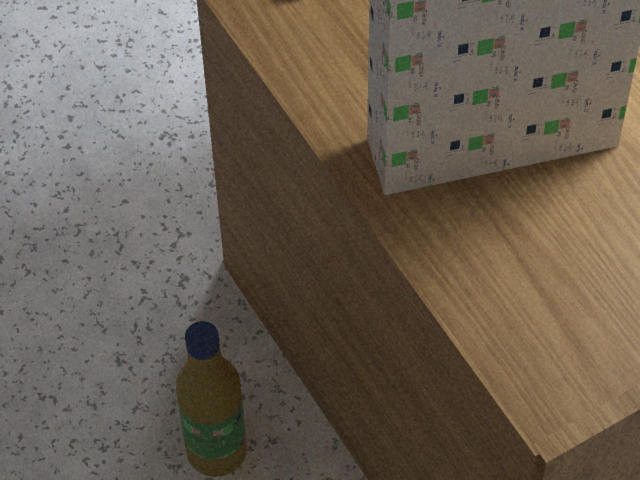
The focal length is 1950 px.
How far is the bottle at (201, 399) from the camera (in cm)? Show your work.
Actual size ≈ 5.8 cm
Edge pixels: (178, 402), (241, 395)
Size in pixels = √((241 − 178)² + (402 − 395)²) = 63 px
Depth = focal length × actual size / size in pixels = 1950 × 5.8 / 63 = 179.5 cm
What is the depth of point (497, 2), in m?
1.353
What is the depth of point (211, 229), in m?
2.053
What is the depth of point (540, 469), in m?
1.426
